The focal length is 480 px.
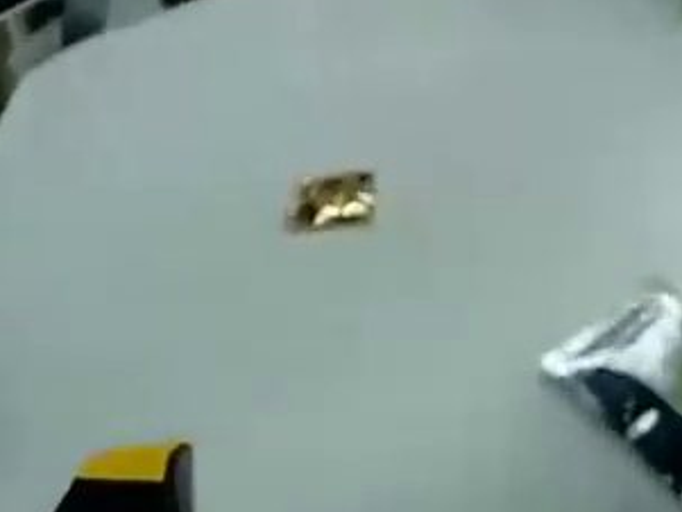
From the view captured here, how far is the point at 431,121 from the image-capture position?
43.7 centimetres

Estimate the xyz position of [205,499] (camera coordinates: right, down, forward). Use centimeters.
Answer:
(-8.2, 12.9, 23.3)

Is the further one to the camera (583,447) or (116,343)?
(116,343)

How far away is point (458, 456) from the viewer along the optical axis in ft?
0.747

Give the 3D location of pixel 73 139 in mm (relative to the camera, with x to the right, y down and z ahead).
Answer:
(-352, -135, 535)

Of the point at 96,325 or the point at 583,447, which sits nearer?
the point at 583,447

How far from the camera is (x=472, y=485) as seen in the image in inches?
8.48

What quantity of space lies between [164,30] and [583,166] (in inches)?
29.65

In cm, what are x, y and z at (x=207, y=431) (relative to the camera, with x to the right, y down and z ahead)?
(-8.2, 9.9, 26.1)

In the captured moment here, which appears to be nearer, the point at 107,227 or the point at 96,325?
the point at 96,325

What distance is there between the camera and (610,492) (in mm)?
193

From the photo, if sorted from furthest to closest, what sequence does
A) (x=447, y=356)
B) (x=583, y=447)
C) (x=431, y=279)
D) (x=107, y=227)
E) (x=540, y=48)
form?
(x=540, y=48) → (x=107, y=227) → (x=431, y=279) → (x=447, y=356) → (x=583, y=447)

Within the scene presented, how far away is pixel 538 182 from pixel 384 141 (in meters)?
0.142

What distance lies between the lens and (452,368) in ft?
0.864

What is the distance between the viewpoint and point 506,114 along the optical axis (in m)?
0.433

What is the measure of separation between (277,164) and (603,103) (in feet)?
1.106

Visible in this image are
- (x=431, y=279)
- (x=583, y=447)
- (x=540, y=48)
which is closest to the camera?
(x=583, y=447)

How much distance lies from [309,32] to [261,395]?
1.767ft

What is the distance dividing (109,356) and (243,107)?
12.11 inches

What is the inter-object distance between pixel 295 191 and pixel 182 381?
7.05 inches

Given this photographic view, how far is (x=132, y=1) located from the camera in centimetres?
176.7

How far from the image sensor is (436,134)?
0.420 metres

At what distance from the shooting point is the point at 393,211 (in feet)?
1.177
